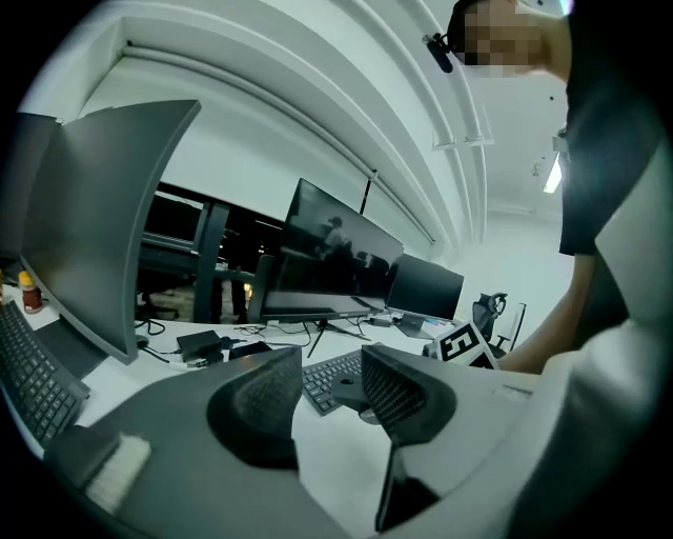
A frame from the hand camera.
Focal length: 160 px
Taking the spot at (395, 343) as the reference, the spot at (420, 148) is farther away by 284 mm.
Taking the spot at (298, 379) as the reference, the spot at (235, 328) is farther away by 339 mm.
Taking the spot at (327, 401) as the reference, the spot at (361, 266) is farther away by 305 mm.
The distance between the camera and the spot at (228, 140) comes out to 507 mm.
